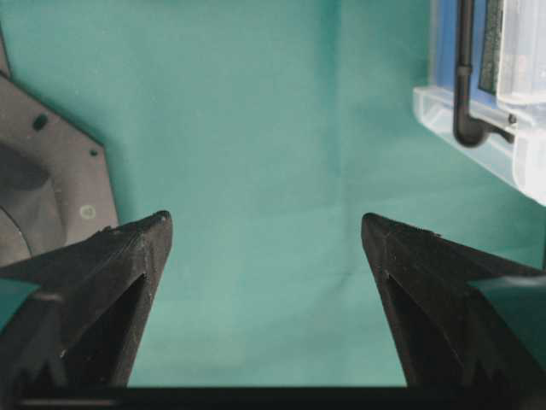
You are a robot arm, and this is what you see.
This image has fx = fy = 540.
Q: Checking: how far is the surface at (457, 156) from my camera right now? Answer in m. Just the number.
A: 0.449
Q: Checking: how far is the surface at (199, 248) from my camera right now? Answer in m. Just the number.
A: 0.443
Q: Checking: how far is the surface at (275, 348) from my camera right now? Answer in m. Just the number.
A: 0.493
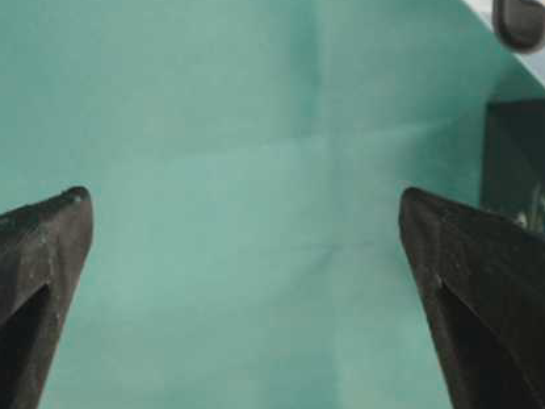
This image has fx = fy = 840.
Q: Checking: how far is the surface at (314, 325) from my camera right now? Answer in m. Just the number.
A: 0.463
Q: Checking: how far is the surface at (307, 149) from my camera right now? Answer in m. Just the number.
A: 0.407
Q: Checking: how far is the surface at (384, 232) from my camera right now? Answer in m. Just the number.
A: 0.436
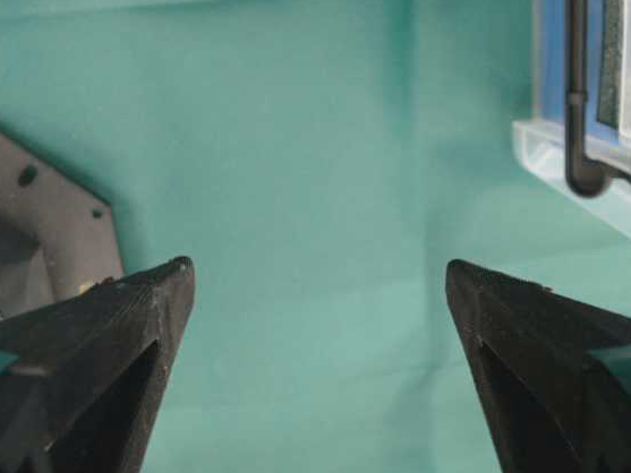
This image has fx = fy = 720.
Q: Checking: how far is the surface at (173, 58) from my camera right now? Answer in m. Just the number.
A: 0.387
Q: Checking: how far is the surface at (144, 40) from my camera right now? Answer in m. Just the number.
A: 0.381
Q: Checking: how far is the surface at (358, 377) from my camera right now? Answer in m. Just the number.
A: 0.470
